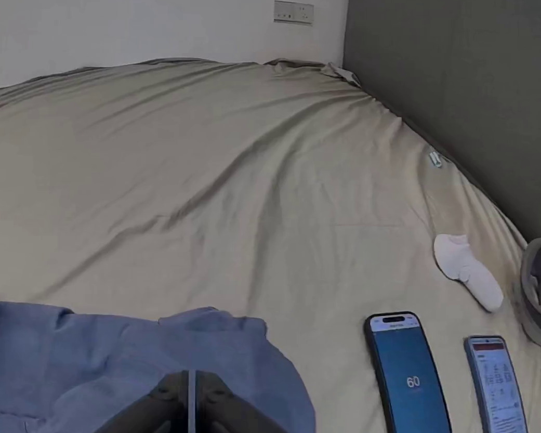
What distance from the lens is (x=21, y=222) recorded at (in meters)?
0.326

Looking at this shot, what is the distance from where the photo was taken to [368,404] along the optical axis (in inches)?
9.00

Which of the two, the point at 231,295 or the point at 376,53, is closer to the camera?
the point at 231,295

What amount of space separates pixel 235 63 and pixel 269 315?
1278mm

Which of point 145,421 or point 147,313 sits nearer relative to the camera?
point 145,421

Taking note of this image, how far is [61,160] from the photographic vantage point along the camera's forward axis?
46.7 centimetres

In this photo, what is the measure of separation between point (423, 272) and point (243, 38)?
4.067 feet

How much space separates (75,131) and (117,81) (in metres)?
0.470

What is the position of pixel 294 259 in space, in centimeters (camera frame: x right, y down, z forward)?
(2.9, 5.0, 35.0)

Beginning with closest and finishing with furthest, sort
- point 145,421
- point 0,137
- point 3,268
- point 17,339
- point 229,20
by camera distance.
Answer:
1. point 145,421
2. point 17,339
3. point 3,268
4. point 0,137
5. point 229,20

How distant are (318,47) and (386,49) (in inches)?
17.43

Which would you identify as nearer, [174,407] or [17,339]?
[174,407]

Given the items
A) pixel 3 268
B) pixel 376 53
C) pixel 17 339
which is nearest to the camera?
pixel 17 339

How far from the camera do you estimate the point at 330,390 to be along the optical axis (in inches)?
9.24

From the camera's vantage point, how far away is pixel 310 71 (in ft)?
4.050

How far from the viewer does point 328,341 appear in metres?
0.274

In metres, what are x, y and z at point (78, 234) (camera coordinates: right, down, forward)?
(-0.246, 0.019, 0.326)

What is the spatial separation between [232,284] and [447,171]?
596 millimetres

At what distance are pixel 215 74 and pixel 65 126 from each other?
592 mm

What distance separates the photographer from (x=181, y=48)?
3.860 ft

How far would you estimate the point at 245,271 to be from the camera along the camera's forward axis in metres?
0.324

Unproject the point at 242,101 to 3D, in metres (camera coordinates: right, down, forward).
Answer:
(-0.063, -0.311, 0.770)

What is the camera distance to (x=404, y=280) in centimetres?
35.3
